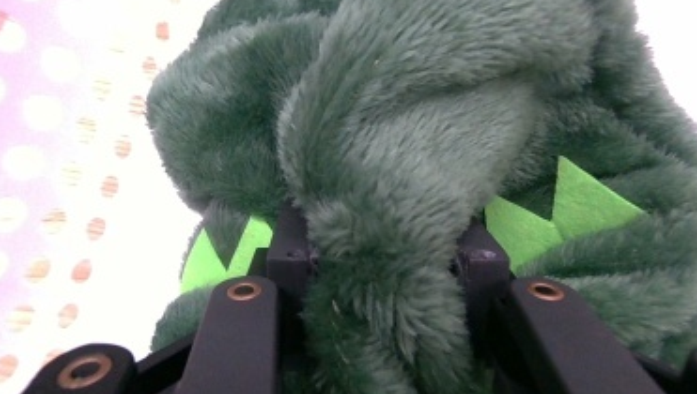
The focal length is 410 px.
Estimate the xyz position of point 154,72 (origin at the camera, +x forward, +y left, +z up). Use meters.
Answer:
(0.176, 0.084, 0.054)

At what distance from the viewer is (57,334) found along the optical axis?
159 mm

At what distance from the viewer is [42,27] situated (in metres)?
0.197

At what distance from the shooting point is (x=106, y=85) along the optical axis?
0.180 metres

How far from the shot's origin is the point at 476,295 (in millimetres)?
78

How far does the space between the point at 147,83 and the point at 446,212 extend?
6.06 inches

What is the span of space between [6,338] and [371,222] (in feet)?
0.588

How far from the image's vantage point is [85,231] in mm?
166

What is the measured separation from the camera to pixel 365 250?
0.076m

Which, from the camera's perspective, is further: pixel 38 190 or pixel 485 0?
pixel 38 190

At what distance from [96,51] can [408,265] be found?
18.7 cm

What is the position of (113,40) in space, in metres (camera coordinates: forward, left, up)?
(0.185, 0.108, 0.072)

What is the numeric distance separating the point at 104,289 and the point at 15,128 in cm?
9.5

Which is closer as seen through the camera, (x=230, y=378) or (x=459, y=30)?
(x=230, y=378)

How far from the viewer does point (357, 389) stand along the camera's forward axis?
0.231 ft

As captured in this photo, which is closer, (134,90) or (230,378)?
(230,378)

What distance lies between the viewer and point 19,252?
0.563ft

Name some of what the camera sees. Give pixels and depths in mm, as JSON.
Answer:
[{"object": "green plush toy", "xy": [410, 149], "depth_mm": 77}]
